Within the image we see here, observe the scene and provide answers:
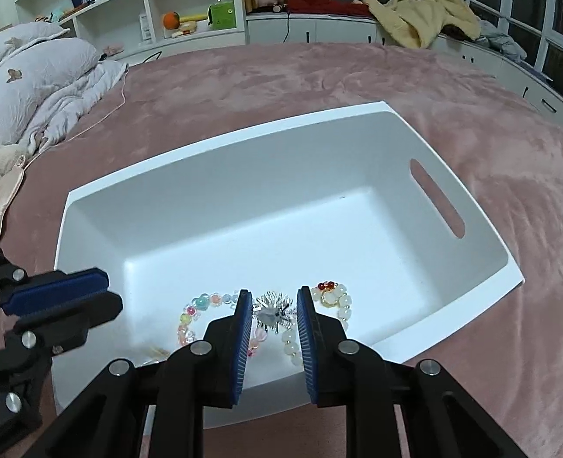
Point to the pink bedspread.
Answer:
[559, 243]

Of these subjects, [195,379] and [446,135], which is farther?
[446,135]

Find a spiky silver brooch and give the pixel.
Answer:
[272, 313]

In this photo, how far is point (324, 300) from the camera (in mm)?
217

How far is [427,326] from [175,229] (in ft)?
0.718

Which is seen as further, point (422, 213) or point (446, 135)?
point (446, 135)

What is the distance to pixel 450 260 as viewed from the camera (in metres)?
0.184

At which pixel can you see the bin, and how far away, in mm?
[391, 162], 230 mm

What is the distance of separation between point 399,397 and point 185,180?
0.651 ft

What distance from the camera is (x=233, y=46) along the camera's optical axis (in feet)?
2.717

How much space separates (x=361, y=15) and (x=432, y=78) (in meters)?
0.924

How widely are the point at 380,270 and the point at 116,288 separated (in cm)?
24.9

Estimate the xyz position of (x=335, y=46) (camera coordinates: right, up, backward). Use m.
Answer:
(0.192, 0.635, -0.763)

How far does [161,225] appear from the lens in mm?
229

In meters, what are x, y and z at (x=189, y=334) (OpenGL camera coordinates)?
(-0.078, -0.090, -0.207)

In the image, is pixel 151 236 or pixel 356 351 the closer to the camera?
pixel 356 351

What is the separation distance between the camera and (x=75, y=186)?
298 mm

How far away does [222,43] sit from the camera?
878 millimetres

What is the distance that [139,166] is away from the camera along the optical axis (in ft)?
0.603

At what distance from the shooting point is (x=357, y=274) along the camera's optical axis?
0.232 m

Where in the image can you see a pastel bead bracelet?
[194,314]
